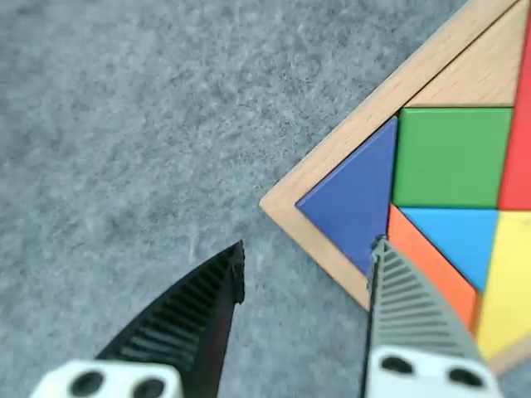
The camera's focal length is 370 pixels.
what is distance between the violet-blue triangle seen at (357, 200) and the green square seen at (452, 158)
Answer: 0.035 m
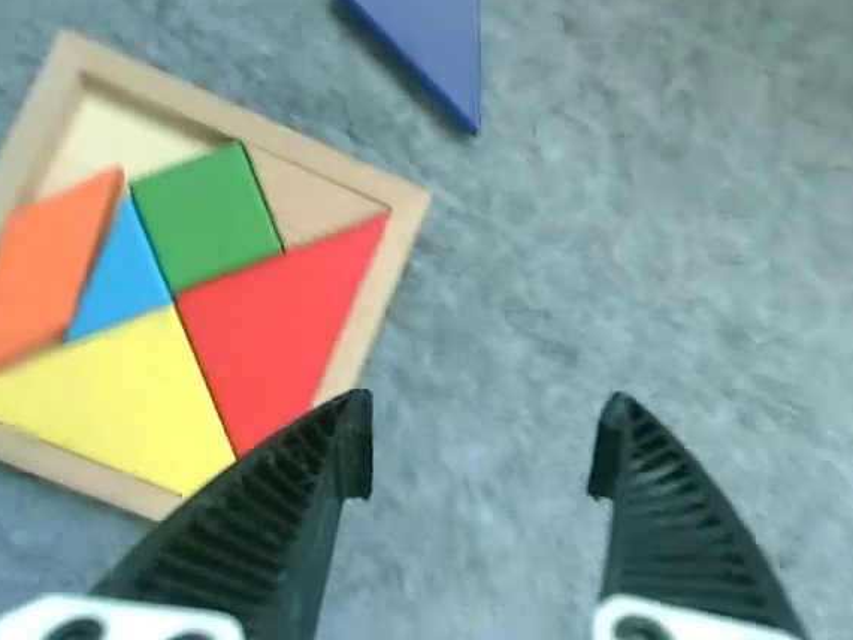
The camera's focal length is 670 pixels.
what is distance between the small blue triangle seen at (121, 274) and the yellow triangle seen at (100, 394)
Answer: 0.035 m
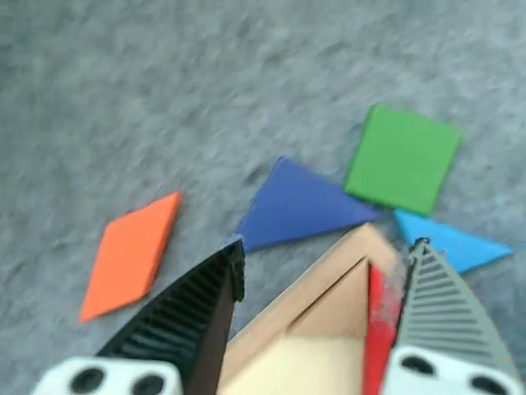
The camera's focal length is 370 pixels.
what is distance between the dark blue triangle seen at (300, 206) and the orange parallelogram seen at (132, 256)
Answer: 0.074 m
